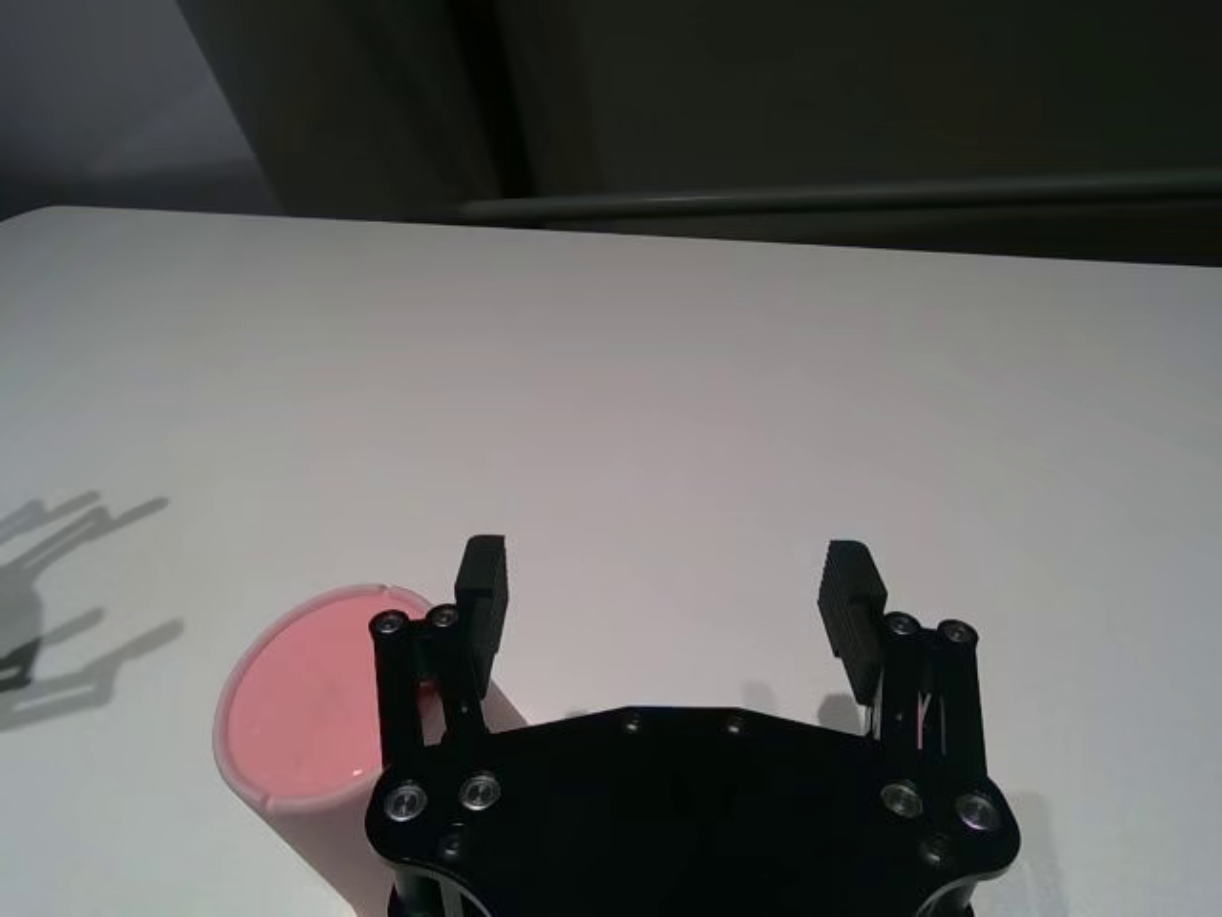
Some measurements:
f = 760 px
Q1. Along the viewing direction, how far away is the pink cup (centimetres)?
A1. 15.1 cm.

